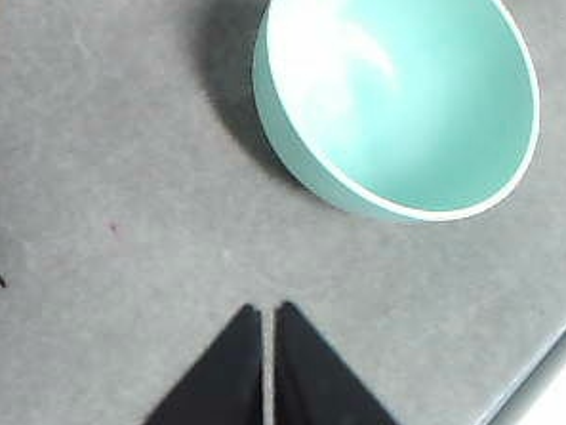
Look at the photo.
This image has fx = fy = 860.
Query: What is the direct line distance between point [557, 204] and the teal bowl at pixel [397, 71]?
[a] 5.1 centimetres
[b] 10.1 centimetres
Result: b
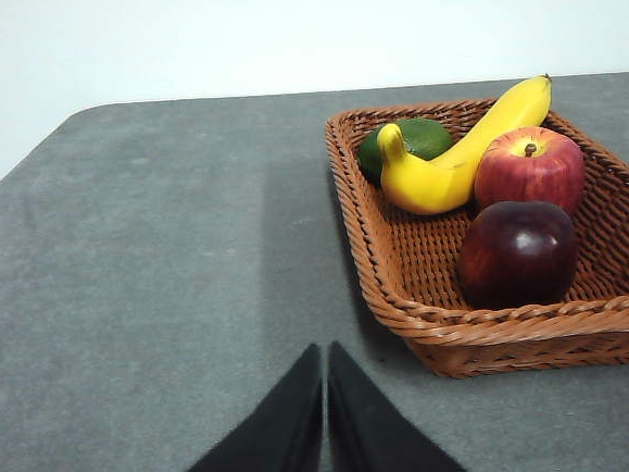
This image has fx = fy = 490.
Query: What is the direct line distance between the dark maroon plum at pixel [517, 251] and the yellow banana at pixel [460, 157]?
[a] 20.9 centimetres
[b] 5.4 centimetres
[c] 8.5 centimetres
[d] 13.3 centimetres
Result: d
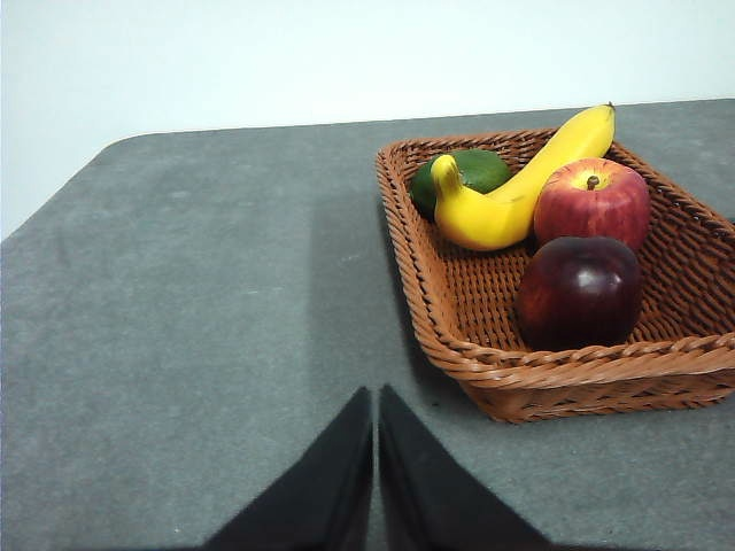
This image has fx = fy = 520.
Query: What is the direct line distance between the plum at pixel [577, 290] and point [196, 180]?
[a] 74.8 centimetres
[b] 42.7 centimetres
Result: b
